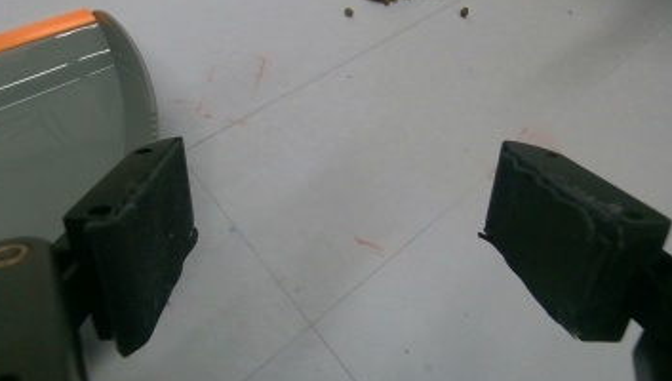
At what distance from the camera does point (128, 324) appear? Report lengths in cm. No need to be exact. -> 7
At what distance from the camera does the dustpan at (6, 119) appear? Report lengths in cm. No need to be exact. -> 17
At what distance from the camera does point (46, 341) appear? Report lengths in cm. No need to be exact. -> 5
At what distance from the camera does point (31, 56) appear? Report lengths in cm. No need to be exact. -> 18
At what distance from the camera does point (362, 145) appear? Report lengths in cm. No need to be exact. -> 20
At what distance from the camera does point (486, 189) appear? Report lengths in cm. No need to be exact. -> 20
